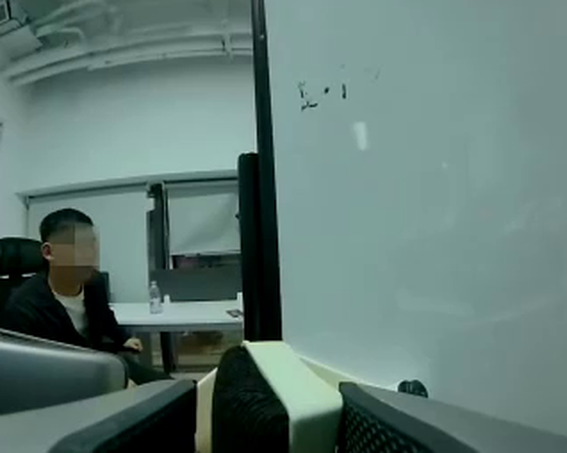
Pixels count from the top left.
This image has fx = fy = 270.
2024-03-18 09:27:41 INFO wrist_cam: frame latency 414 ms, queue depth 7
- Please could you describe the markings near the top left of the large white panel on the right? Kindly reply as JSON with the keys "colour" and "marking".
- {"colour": "black", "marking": "a few small smudges or leftover strokes"}
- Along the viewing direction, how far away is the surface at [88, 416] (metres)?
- About 0.054 meters.
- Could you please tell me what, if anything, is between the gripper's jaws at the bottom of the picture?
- A black and cream object
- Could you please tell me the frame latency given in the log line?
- 414 ms
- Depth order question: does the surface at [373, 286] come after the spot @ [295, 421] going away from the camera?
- Yes.
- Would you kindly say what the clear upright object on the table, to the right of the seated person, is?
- A plastic bottle
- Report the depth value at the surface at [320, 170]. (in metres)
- About 0.178 meters.
